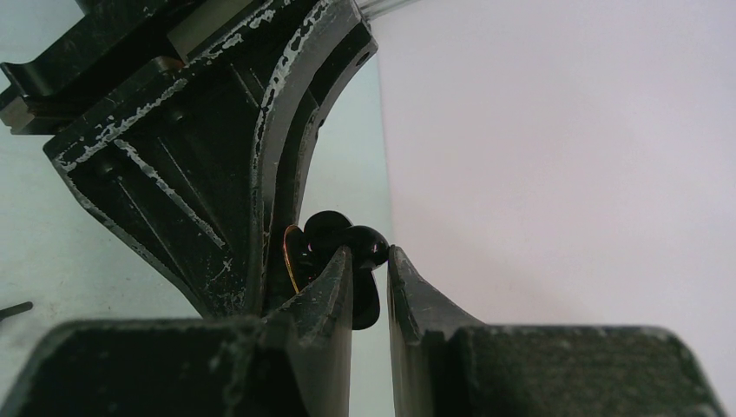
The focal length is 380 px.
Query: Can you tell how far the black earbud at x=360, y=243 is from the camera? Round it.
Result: about 0.15 meters
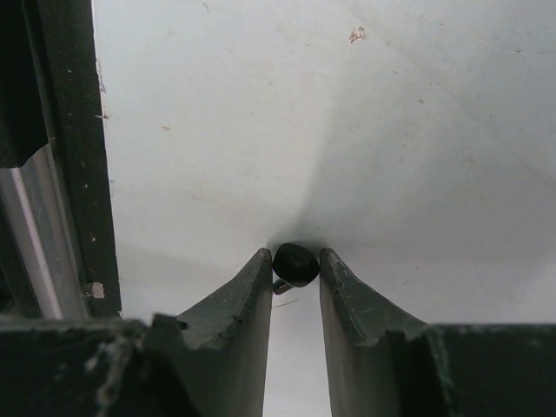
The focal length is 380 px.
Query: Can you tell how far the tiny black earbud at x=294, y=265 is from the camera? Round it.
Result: about 0.14 meters
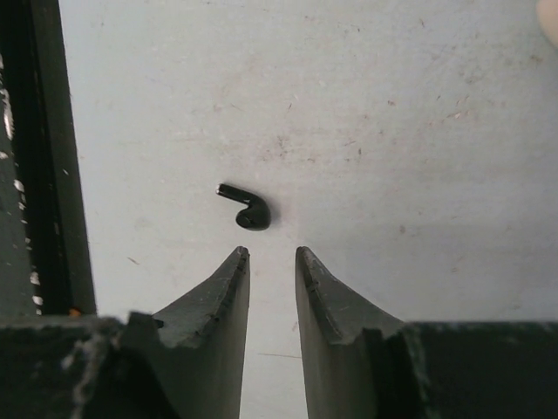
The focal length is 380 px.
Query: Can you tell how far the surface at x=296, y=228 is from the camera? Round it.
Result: about 0.19 meters
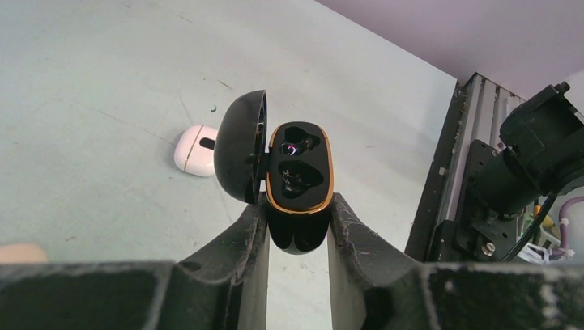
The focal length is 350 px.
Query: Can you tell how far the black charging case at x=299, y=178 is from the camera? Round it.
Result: about 0.12 meters
